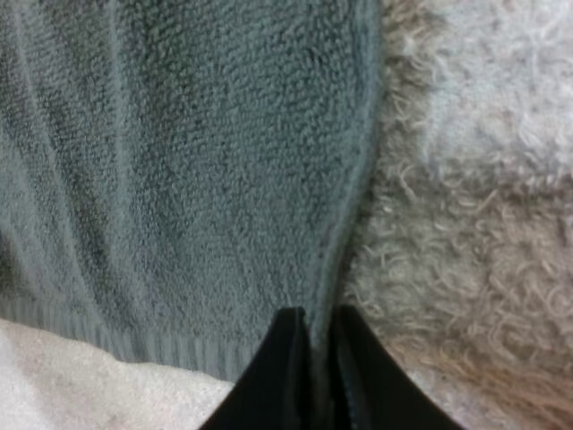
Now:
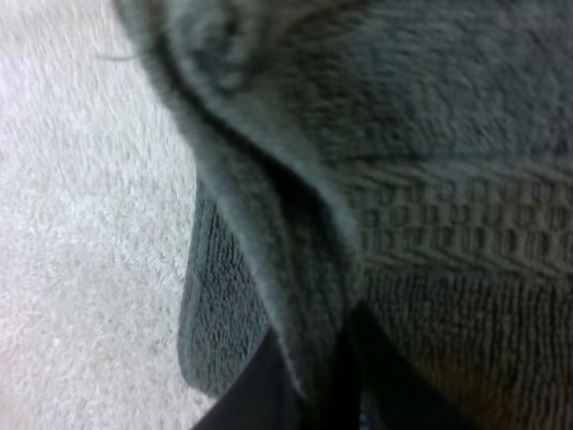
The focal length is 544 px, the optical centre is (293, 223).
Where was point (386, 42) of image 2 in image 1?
out of view
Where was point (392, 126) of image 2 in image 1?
out of view
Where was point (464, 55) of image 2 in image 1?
out of view
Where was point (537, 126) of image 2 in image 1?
out of view
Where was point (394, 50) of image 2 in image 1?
out of view
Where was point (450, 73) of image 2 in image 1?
out of view
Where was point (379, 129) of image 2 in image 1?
out of view
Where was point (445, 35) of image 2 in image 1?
out of view
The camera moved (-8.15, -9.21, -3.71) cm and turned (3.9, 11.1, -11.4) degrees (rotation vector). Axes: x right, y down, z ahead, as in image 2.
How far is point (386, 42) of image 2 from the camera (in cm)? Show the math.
In image 1: out of view, so can't triangulate
Depth by eye ≈ 14.8 cm
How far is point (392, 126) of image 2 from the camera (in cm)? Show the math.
In image 1: out of view, so can't triangulate
Depth by eye ≈ 14.8 cm
